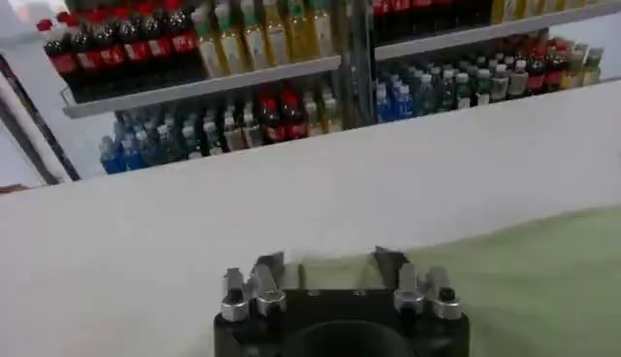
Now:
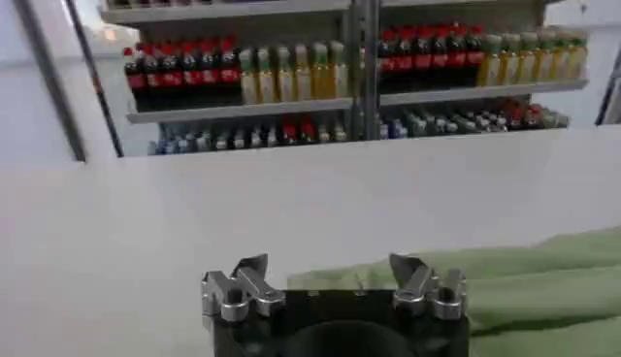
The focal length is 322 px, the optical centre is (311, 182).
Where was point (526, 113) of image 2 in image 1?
[548, 50]
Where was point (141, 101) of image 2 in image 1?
[76, 88]
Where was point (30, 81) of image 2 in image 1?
out of view
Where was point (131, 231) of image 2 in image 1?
out of view
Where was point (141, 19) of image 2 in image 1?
out of view
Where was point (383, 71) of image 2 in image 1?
[376, 15]
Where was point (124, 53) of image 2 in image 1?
[41, 28]
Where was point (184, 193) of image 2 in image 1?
[78, 272]
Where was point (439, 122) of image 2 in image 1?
[446, 74]
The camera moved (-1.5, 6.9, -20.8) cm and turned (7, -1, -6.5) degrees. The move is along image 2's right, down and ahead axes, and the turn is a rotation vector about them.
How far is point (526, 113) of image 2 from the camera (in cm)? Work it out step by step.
Match in image 1: (548, 50)
Lens distortion: small
Without the rotation = (548, 50) rotated by (-7, 1, 6.5) degrees = (559, 119)
Parallax in x = 559 - 526 = 33 px
Pixels from centre = 559 - 311 = 248 px
Depth = (focal length × move right - pixels from centre × move ahead) / parallax = (322 × (-1.5) - 248 × (-20.8)) / 33 = (-483 - (-5158.4)) / 33 = 4675.4 / 33 = 141.7 cm
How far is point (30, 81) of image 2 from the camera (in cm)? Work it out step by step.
Match in image 1: out of view, so can't triangulate
Estimated depth ≈ 169.6 cm
